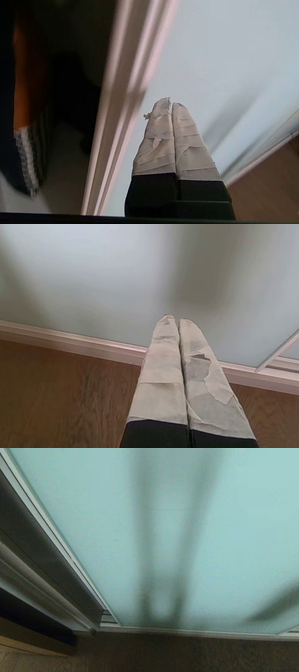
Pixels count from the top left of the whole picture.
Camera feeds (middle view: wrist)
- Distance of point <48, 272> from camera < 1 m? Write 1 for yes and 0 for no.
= 1
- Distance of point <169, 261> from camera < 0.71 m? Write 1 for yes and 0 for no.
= 1
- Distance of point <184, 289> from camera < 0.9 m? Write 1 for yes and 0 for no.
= 1
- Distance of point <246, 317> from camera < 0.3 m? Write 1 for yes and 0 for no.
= 0
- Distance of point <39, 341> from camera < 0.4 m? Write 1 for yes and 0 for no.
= 0
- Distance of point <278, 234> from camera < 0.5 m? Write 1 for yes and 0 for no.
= 1
